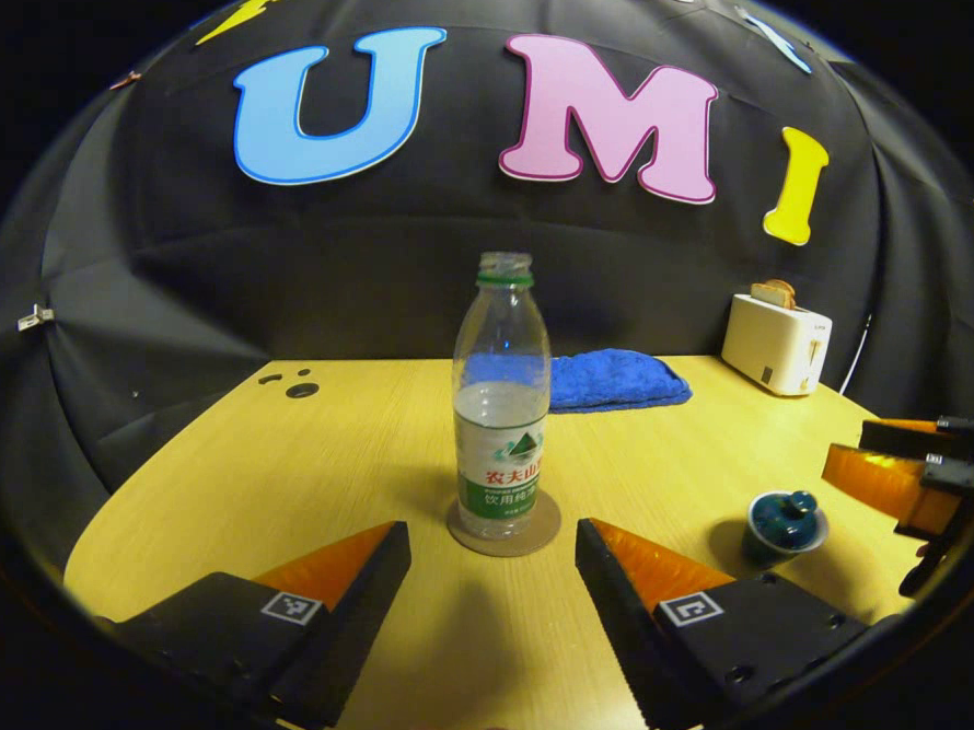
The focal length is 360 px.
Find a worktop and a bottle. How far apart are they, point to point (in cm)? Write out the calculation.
Worktop: pixel (310, 459), depth ≈ 32.9 cm
Bottle: pixel (501, 398), depth ≈ 18.9 cm
Gap across the image ≈ 22.5 cm
Depth gap = 32.9 − 18.9 = 14.0 cm
Total distance = √(gap across the image² + depth gap²) = √(22.5² + 14.0²) = 26.5 cm
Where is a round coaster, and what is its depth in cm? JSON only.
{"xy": [508, 547], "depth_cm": 23.4}
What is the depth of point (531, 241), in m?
0.473
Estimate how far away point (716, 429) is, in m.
0.401
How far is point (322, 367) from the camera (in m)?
0.560
